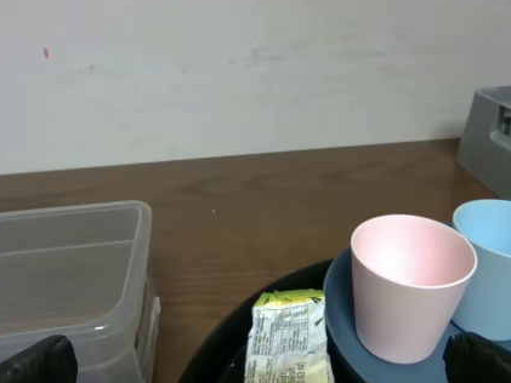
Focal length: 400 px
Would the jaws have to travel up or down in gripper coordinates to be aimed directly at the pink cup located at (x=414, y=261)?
down

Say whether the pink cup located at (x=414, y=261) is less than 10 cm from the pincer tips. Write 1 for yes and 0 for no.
0

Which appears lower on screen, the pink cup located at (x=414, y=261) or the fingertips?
the fingertips

